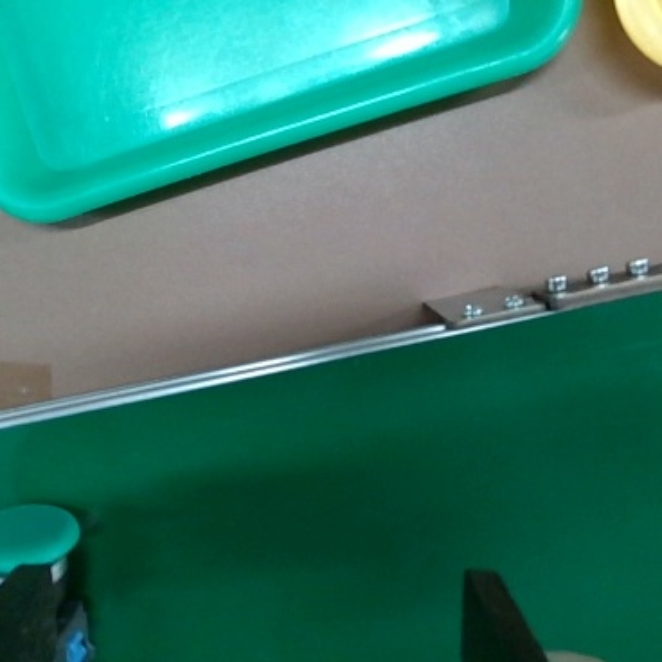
Question: In the camera view, which horizontal direction from the green tray @ x=128, y=47 is the gripper in?
Answer: Right

Question: Relative position in the image: is the green tray @ x=128, y=47 right or left of the green-capped button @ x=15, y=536?
Answer: Right

